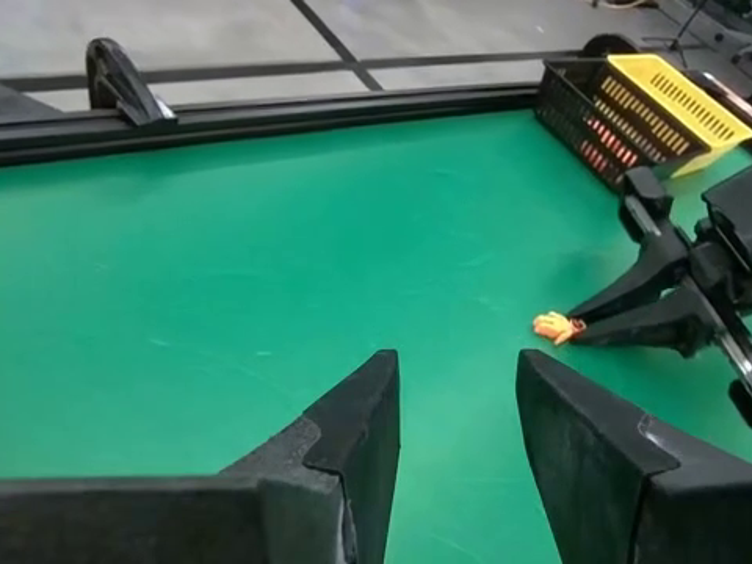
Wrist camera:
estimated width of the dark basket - 156 mm
